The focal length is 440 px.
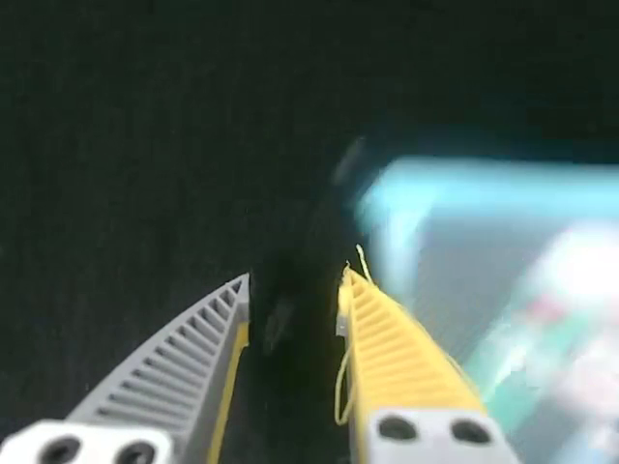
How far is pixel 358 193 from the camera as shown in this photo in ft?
0.495

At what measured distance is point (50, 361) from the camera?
0.480 feet

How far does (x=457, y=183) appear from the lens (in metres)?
0.151

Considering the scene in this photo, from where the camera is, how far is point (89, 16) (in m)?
0.160

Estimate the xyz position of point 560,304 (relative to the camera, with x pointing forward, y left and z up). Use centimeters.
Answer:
(14.5, -8.6, -2.6)

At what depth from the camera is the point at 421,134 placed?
0.501 ft

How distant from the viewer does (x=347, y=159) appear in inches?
6.00

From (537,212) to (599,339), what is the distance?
4.6cm

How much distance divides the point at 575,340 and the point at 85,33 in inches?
7.85

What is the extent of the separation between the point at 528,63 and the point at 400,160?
0.057 metres

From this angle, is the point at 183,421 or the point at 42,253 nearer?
the point at 183,421

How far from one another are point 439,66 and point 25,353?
0.172 m

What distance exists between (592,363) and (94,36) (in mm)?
204

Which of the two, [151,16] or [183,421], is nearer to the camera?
[183,421]

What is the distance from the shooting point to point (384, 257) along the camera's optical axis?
148 mm

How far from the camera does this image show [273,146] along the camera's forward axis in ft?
0.504

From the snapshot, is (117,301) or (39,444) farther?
(117,301)

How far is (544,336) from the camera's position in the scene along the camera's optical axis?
0.473 feet

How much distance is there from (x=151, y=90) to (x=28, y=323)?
90 millimetres

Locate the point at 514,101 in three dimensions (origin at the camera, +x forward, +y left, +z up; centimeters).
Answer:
(15.3, -7.5, 4.3)

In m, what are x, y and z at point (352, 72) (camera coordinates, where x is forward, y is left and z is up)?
(0.156, -0.019, 0.054)
